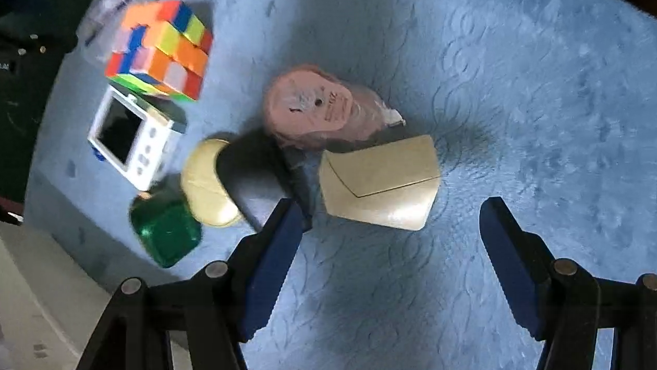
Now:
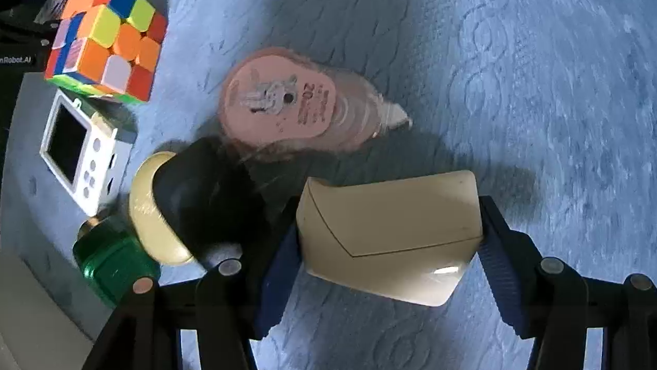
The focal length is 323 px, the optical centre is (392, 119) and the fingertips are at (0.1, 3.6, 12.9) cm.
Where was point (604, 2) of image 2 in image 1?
[564, 32]
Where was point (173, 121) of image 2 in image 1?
[221, 116]
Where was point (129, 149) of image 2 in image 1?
[179, 137]
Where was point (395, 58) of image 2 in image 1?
[395, 75]
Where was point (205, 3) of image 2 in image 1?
[246, 24]
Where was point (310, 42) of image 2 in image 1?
[333, 60]
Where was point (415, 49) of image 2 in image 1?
[411, 69]
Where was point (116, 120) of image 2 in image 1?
[168, 113]
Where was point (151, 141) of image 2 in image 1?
[202, 131]
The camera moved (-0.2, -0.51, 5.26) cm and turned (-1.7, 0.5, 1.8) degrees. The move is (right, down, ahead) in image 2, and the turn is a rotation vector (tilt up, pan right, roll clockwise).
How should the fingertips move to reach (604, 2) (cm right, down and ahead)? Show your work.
Match in image 1: (564, 32)
Lens distortion: too large to triangulate
Depth by eye ≈ 14.1 cm
Right of the camera ≈ 11.7 cm
Down from the camera ≈ -6.4 cm
Offset = (right, down, depth) − fingertips = (11.7, -6.4, 14.1) − (0.1, 3.6, 12.9) = (11.6, -10.0, 1.2) cm
Between the fingers? no
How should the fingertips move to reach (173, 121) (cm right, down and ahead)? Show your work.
Match in image 1: (221, 116)
Lens distortion: too large to triangulate
Depth by eye ≈ 14.0 cm
Right of the camera ≈ -11.4 cm
Down from the camera ≈ 0.1 cm
Offset = (right, down, depth) − fingertips = (-11.4, 0.1, 14.0) − (0.1, 3.6, 12.9) = (-11.5, -3.5, 1.1) cm
Between the fingers? no
